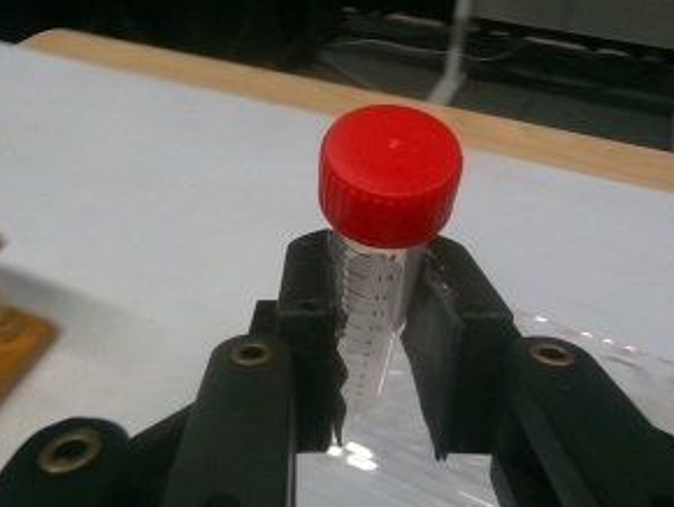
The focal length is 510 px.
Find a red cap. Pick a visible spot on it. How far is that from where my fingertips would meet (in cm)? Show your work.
Where the fingertips would meet: at (362, 277), depth ≈ 11.2 cm
Red cap: at (389, 152), depth ≈ 6.5 cm
Forward = object depth − fingertip depth = 6.5 − 11.2 = -4.7 cm
Right of the fingertips ≈ 0.0 cm
Down from the fingertips ≈ -1.9 cm
Distance = √(forward² + right² + down²) = √((-4.7)² + 0.0² + (-1.9)²) = 5.1 cm
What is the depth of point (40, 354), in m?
0.29
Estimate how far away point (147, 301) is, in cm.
32.7
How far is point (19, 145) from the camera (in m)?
0.45
